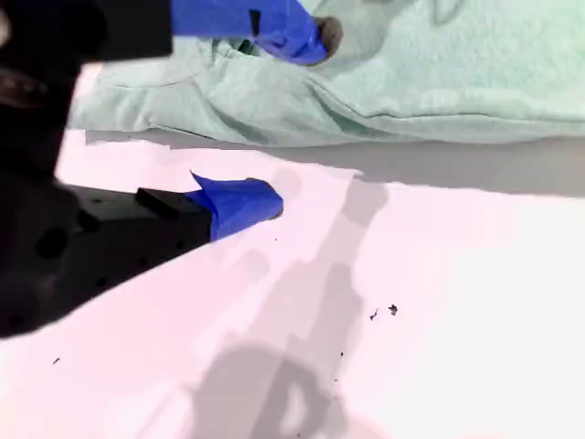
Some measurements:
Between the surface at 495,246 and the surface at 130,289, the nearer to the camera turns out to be the surface at 495,246.
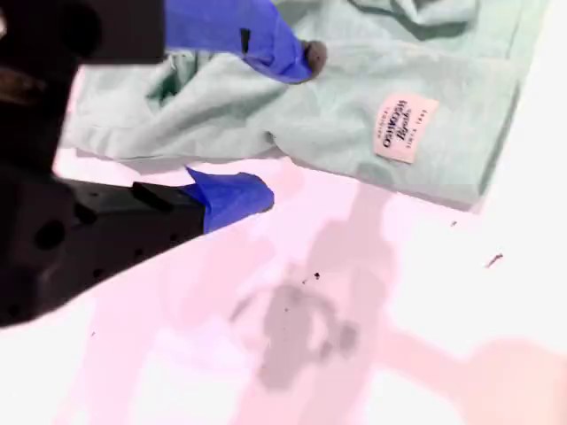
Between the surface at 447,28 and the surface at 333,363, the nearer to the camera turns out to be the surface at 447,28.
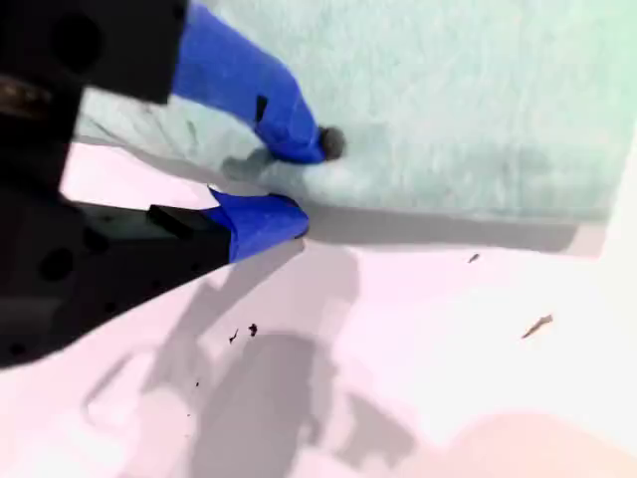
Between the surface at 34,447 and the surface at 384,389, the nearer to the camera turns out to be the surface at 384,389.
